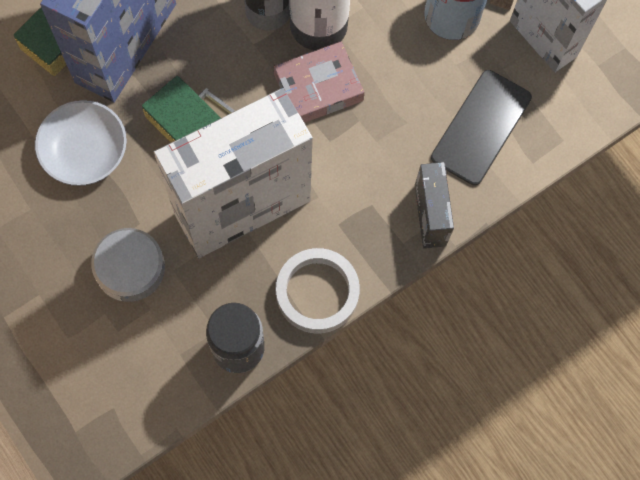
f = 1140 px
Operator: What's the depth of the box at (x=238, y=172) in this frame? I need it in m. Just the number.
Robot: 1.21
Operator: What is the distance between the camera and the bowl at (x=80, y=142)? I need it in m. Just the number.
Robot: 1.44
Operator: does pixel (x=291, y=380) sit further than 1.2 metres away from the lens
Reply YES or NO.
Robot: YES.
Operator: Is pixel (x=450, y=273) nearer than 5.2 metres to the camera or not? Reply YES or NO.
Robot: YES.
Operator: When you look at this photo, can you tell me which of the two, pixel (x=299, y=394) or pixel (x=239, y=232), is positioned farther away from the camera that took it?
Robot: pixel (x=299, y=394)
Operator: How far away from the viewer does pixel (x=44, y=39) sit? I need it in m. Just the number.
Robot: 1.44
